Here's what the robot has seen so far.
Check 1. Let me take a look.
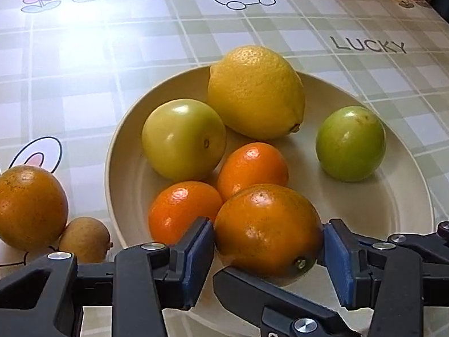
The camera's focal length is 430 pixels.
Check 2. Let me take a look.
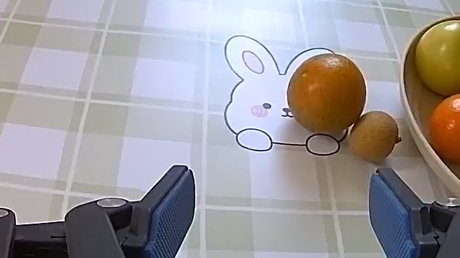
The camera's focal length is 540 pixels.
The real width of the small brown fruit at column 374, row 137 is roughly 2.5 cm.
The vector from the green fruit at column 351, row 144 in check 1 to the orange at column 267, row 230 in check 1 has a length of 12.5 cm.
